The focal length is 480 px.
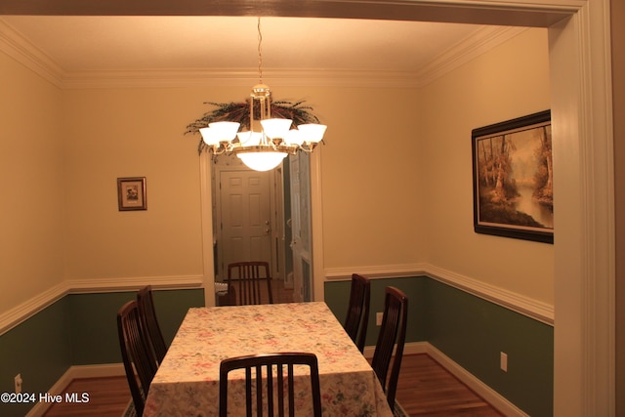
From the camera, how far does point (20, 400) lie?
2.95 m

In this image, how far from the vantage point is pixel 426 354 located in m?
4.31

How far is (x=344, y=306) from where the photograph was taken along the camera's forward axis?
422 cm

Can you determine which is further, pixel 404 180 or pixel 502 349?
pixel 404 180

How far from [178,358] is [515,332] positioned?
2040mm

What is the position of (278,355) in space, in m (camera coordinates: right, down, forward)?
(-0.11, 0.50, 1.61)

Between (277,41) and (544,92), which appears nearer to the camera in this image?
(544,92)

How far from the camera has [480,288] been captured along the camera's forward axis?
335cm

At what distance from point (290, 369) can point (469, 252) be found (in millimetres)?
2277

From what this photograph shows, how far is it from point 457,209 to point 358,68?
1.46 meters

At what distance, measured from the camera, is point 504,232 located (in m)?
3.06

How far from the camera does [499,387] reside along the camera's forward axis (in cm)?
319

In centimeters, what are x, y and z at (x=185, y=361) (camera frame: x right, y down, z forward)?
(-58, 70, 219)

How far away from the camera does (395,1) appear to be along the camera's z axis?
1.25m

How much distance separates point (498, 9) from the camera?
1302 mm

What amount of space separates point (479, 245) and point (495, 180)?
509 mm

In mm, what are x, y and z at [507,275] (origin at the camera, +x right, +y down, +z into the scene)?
(1253, 433, 3080)

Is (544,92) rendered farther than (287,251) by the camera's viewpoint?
No

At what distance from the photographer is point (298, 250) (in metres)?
5.65

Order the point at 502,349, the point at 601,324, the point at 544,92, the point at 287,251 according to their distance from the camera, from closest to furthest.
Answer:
the point at 601,324, the point at 544,92, the point at 502,349, the point at 287,251

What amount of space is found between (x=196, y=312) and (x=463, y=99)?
244 centimetres

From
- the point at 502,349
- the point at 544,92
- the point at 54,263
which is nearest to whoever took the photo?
the point at 544,92

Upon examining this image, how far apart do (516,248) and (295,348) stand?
1.54 metres
